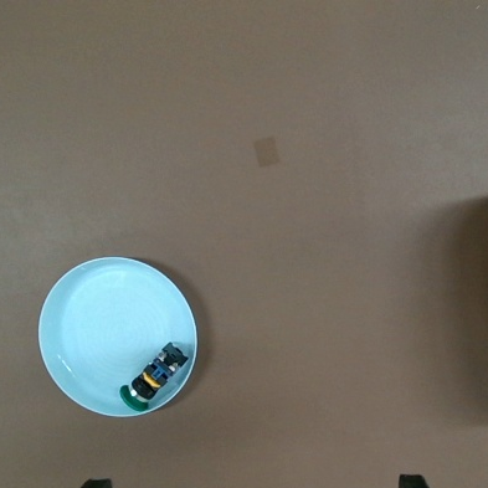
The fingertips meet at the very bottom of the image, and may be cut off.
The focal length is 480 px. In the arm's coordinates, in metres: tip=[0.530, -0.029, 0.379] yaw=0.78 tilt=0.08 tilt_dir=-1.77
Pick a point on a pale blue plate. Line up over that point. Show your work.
Pale blue plate: at (113, 311)
Where the gripper would land: (303, 312)
Error right in the image ≈ -0.219 m
Error up in the image ≈ 0.004 m
Image right, in the arm's axes = (cos(yaw), sin(yaw)) = (cos(0.78), sin(0.78)) = (0.711, 0.703)
Image up, in the arm's axes = (-sin(yaw), cos(yaw)) = (-0.703, 0.711)
Move = error right · image right + error up · image up = -0.219 · (0.711, 0.703) + 0.004 · (-0.703, 0.711) = (-0.159, -0.151) m
Goal = tip + move = (0.530, -0.029) + (-0.159, -0.151) = (0.371, -0.180) m
Length of the move = √((-0.159)² + (-0.151)²) = 0.219 m
Lined up already (within 0.02 m)? 0.219 ≥ 0.02, so no
